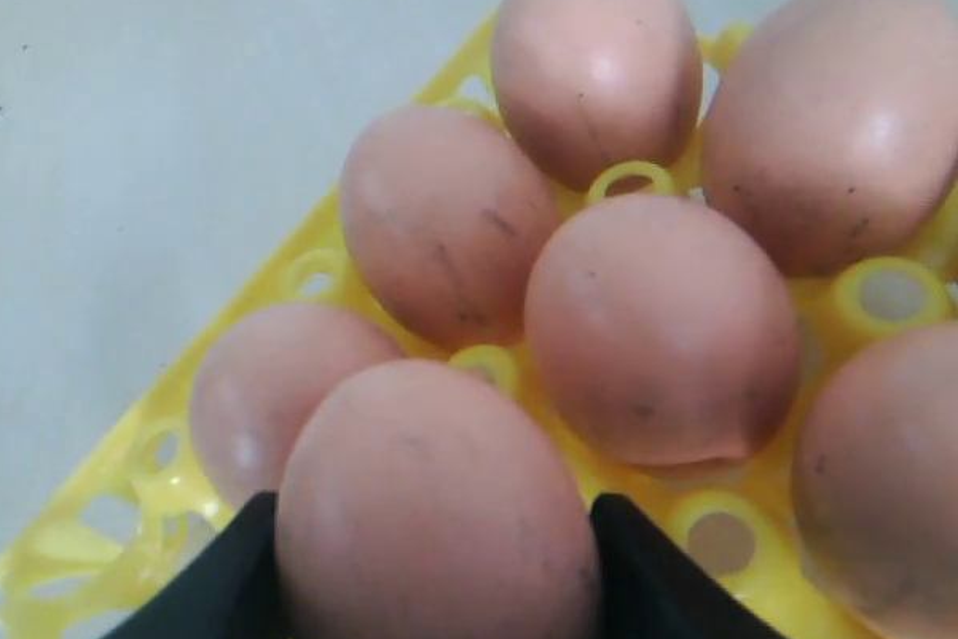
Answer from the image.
Along the gripper's pointing direction, how far is the fingertip plane from the yellow tray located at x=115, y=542? (in cm)
Answer: Roughly 6.0 cm ahead of the tips.
Need the left-right offset of the yellow tray wrt the fingertips. (in cm)
Answer: It comes to 7.6 cm left.
From the hand camera, give the brown egg's vertical offset from the gripper centerline. (in cm)
Answer: The brown egg is 2.2 cm up.
